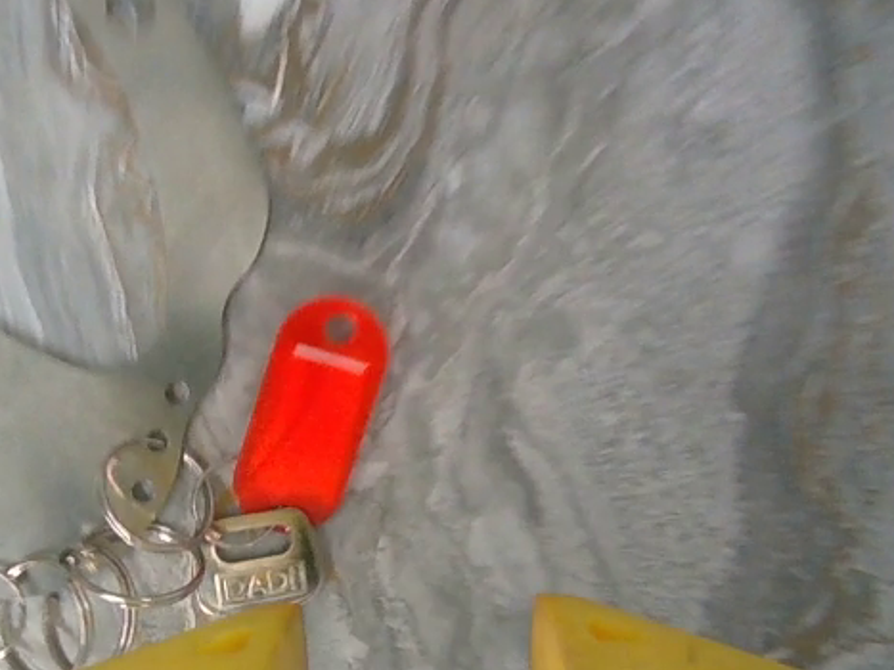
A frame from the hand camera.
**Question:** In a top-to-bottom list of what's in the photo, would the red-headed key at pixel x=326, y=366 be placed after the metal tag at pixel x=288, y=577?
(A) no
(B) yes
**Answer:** A

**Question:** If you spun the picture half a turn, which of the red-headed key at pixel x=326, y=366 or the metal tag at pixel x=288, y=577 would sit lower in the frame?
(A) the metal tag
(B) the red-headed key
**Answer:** B

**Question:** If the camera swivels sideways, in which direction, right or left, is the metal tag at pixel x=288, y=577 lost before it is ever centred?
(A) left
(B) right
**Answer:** B

